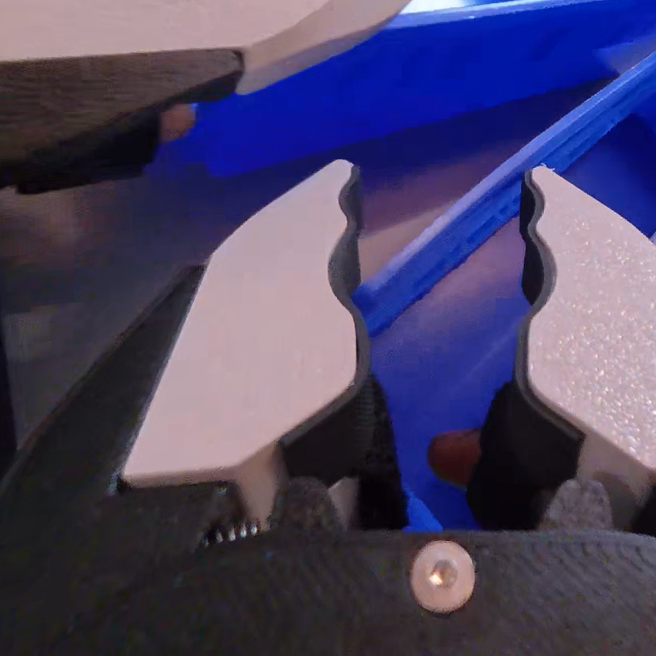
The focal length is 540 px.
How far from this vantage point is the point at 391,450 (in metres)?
0.202

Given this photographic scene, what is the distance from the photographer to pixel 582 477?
6.7 centimetres

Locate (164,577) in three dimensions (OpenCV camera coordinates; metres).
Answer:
(-0.014, 0.022, 0.060)

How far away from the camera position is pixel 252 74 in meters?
0.092

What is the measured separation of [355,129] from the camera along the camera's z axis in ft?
0.684

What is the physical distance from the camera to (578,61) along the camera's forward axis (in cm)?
22.2

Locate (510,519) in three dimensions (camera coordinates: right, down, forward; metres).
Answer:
(0.061, 0.061, 0.186)

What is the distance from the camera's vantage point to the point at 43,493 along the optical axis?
0.073 metres

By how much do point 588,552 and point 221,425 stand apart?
0.045 metres

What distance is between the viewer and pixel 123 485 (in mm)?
73

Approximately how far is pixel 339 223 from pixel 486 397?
0.141 metres

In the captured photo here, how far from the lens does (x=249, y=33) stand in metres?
0.087

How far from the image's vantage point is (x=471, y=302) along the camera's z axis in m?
0.229

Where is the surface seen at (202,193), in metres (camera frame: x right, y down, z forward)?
(-0.046, -0.052, 0.210)
